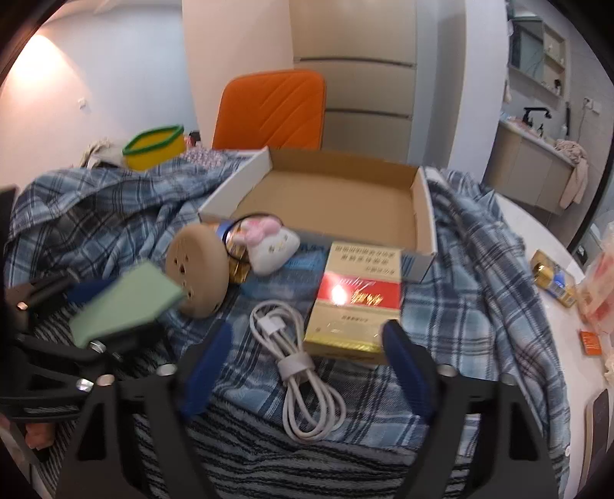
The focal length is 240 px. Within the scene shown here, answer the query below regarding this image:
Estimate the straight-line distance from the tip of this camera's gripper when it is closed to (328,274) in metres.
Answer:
0.048

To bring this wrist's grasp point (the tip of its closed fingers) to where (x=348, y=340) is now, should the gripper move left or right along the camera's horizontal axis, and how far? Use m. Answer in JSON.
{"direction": "right", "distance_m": 0.023}

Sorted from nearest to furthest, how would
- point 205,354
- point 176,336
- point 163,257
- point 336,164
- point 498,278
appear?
point 205,354 → point 176,336 → point 498,278 → point 163,257 → point 336,164

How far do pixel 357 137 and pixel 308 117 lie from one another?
0.615 metres

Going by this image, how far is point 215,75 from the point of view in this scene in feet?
3.891

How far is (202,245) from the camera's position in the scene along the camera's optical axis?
0.170m

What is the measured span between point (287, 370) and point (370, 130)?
3.434ft

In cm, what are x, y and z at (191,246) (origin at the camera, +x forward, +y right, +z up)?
(17.7, -9.5, 1.0)

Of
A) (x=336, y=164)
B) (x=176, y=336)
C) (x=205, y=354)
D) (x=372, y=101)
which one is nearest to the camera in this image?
(x=205, y=354)

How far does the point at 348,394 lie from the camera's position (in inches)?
5.56

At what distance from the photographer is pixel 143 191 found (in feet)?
0.916

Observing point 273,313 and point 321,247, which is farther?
point 321,247

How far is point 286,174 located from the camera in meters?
0.355

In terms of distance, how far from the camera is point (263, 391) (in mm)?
137

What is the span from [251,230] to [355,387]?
139mm

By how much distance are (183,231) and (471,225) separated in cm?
29.7

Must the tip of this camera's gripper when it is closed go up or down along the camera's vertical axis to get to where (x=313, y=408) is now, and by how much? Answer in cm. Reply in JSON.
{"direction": "down", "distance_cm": 6.4}

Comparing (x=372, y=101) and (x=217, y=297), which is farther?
(x=372, y=101)

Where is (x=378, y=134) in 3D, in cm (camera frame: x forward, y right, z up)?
(91.6, 32.4, 55.7)

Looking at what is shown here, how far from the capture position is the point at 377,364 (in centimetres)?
13.4

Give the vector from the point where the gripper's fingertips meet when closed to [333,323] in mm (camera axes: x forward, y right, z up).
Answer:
(9, 15, -3)

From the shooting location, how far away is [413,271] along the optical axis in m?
0.199

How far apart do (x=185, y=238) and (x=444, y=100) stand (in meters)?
1.423

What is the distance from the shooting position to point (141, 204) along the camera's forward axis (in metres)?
0.263

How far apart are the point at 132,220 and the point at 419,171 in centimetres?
40.7

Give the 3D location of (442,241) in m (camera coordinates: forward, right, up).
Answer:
(0.239, 0.156, 0.020)
